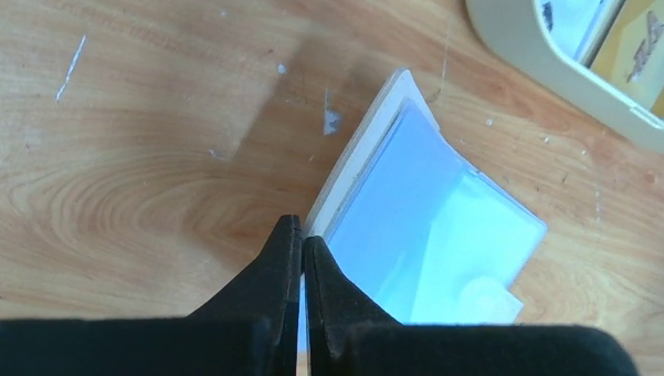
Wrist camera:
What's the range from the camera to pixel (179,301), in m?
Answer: 0.185 m
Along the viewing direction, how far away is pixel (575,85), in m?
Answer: 0.196 m
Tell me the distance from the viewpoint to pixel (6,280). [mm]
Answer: 156 mm
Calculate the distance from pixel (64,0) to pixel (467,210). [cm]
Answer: 17.9 cm
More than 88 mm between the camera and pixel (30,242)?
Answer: yep
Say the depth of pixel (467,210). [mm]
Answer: 223 mm
